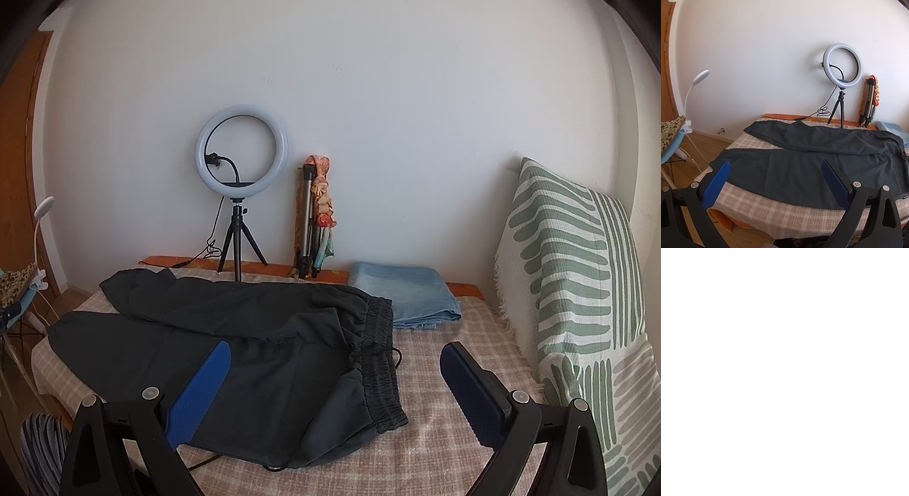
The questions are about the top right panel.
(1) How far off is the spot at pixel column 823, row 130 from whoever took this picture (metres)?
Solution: 0.553 m
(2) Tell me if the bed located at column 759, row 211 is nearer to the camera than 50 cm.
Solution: yes
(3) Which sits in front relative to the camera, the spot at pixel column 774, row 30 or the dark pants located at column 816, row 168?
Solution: the dark pants located at column 816, row 168
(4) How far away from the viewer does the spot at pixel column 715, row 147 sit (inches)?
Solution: 39.5 in
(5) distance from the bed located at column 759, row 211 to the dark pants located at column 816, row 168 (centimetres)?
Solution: 22.3 cm
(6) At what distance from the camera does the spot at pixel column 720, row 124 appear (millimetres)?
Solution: 1021 mm
